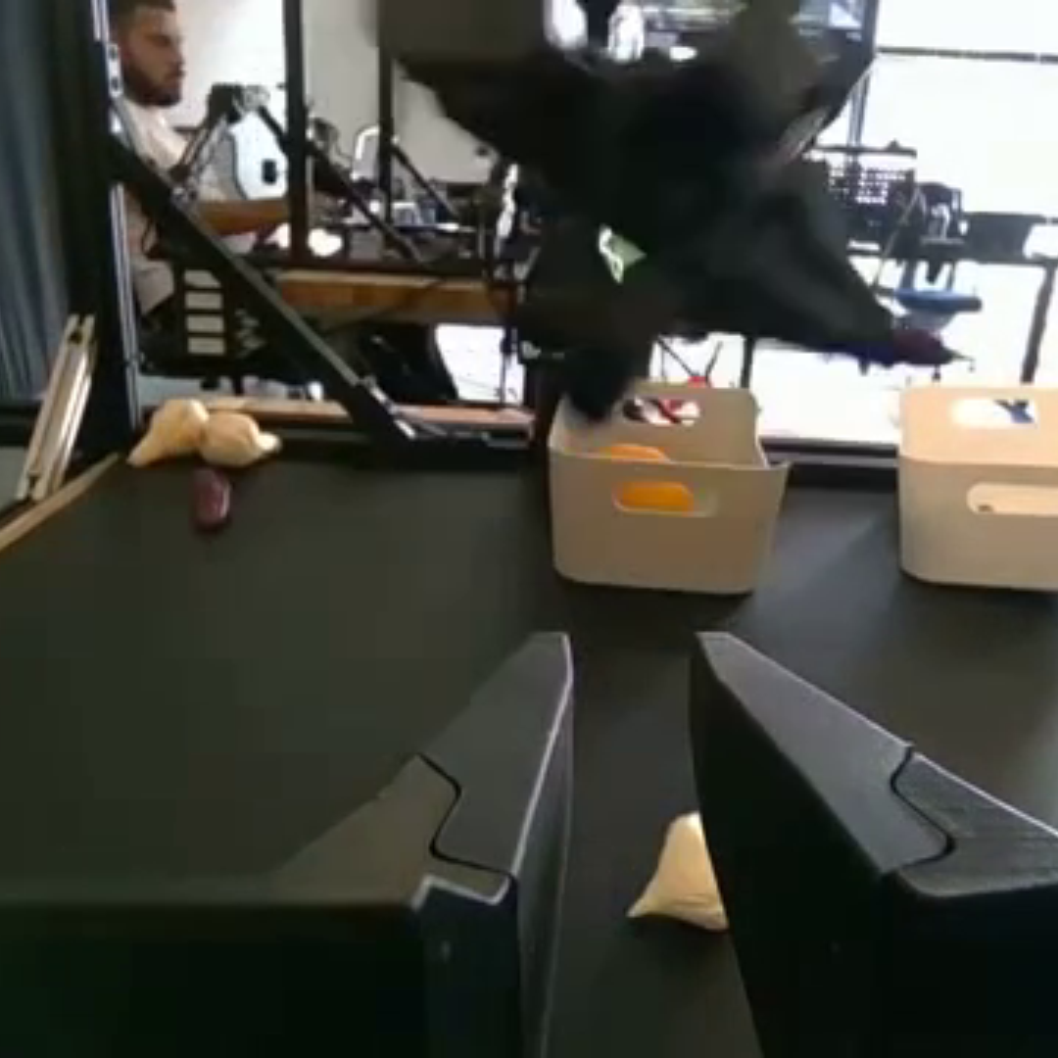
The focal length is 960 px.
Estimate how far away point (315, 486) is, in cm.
71.9
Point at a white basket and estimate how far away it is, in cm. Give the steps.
Position in the image: (633, 548)
Edge pixels: (551, 489), (783, 489)
Size in pixels = 783 - 551 = 232 px
Actual size ~ 13.2 cm
Distance from the camera = focal length * actual size / size in pixels = 960 * 13.2 / 232 = 54.6 cm
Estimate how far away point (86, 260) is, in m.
0.732
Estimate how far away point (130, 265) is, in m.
0.759
